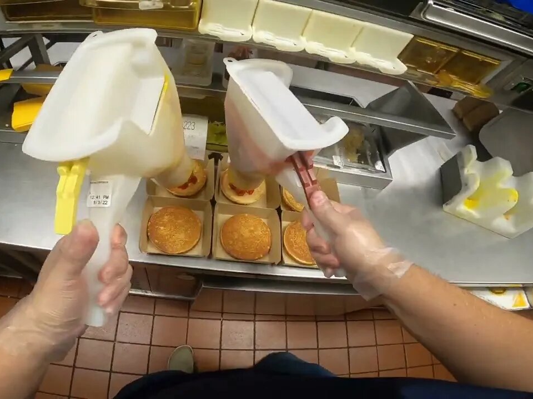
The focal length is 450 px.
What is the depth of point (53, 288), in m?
0.49
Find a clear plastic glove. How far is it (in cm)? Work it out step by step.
Position in the image: (64, 297)
Endpoints: (10, 352), (125, 233)
Span in the image = sqrt((125 - 10)^2 + (352 - 233)^2) = 165 px
Actual span ≈ 18.2 cm
Depth = focal length * actual span / span in the image = 450 * 18.2 / 165 = 49.6 cm
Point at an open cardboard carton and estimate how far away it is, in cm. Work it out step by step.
Position in the image: (185, 203)
Endpoints: (142, 220), (212, 227)
Span in the image = sqrt((212 - 142)^2 + (227 - 220)^2) = 70 px
Actual span ≈ 11.7 cm
Depth = focal length * actual span / span in the image = 450 * 11.7 / 70 = 75.2 cm
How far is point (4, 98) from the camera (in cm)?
82.8
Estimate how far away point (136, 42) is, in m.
0.50
